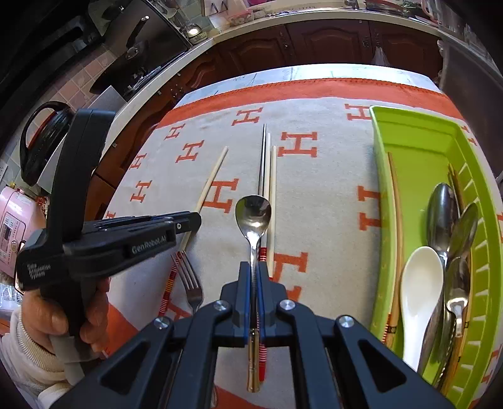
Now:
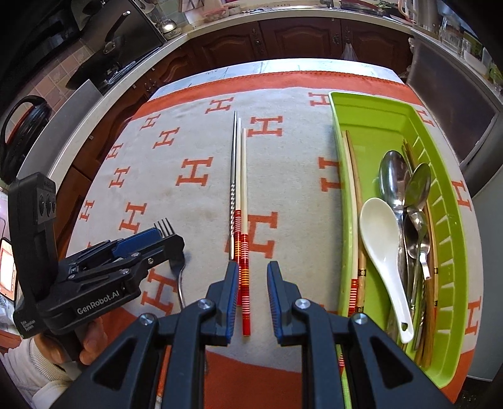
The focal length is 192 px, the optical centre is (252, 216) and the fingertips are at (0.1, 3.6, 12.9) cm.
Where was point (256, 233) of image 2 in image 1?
[282, 276]
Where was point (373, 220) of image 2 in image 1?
[418, 272]
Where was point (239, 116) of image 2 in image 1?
[268, 130]
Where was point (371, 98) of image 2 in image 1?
[416, 114]
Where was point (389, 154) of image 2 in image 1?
[439, 188]
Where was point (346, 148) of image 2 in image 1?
[389, 176]
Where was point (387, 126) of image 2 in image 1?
[431, 148]
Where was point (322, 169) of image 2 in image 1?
[361, 201]
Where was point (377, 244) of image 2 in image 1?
[414, 299]
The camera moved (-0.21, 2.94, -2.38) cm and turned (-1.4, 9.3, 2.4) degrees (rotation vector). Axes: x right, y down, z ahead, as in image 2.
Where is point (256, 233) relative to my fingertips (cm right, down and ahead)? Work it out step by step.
Same point in image 1: (282, 276)
Lens distortion: small
With the camera's turn undone = (282, 276) rotated by (1.4, -9.3, -2.4) degrees = (253, 270)
Parallax in y = 270 − 233 = 37 px
Pixels from centre = 270 − 216 = 54 px
Depth = (focal length × move down − pixels from centre × move ahead) / parallax = (192 × 2.94 − 54 × (-2.38)) / 37 = (564.48 − (-128.52)) / 37 = 693 / 37 = 18.7 cm
Right of the camera = (x − centre x) × depth / focal length = (256 − 252) × 18.7 / 192 = 0.4 cm
Down from the camera = (y − centre y) × depth / focal length = (233 − 216) × 18.7 / 192 = 1.7 cm
Offset = (right, down, depth) − fingertips = (0.4, 1.7, 18.7) − (0.1, 3.6, 12.9) = (0.3, -1.9, 5.8) cm
Between the fingers? no
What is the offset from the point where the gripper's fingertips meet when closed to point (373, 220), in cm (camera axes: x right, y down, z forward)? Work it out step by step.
Same point in image 1: (418, 272)
Lens distortion: too large to triangulate
Depth by eye ≈ 14.0 cm
Right of the camera ≈ 10.4 cm
Down from the camera ≈ 0.3 cm
Offset = (right, down, depth) − fingertips = (10.4, 0.3, 14.0) − (0.1, 3.6, 12.9) = (10.3, -3.3, 1.1) cm
Between the fingers? no
